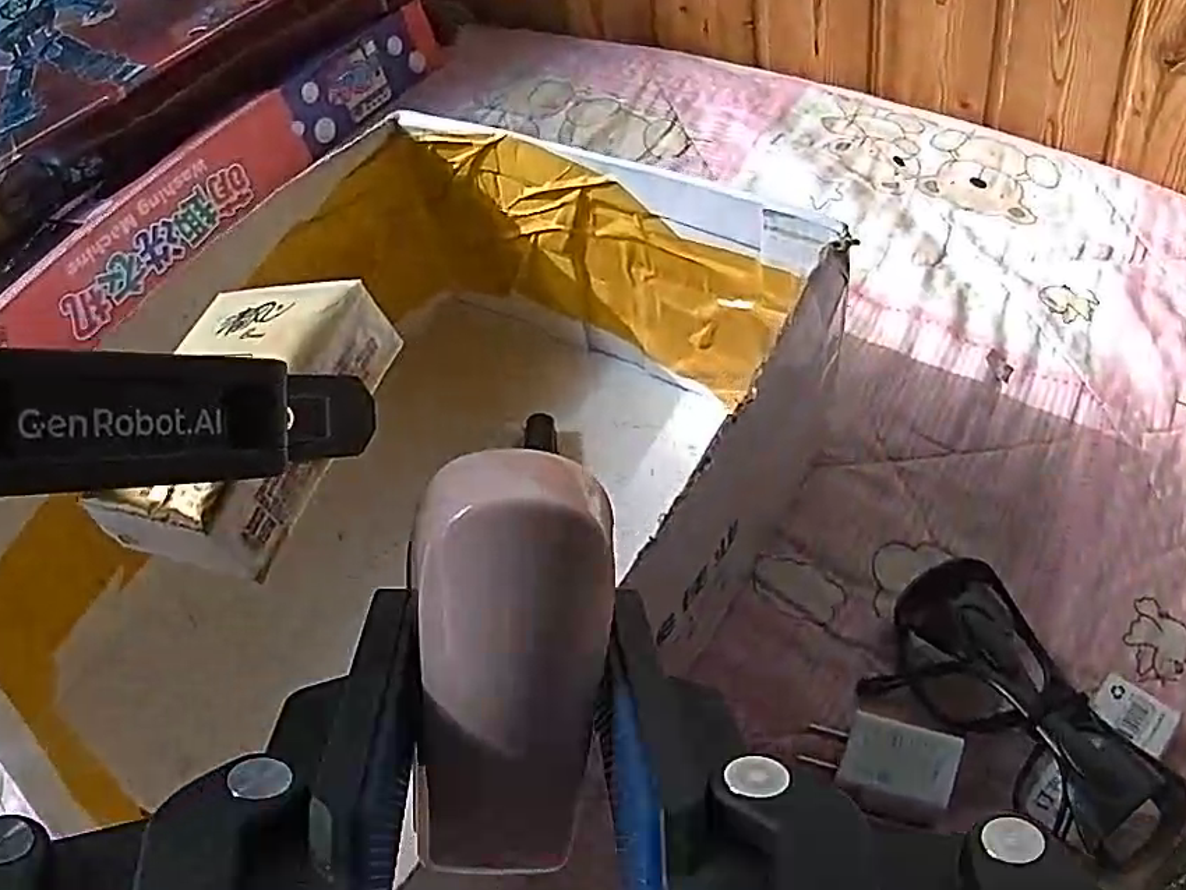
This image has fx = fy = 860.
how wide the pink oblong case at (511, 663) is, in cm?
2.3 cm
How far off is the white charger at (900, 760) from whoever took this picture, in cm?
24.7 cm
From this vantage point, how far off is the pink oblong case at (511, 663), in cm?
9.8 cm
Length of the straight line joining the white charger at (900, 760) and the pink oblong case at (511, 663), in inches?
8.6 in
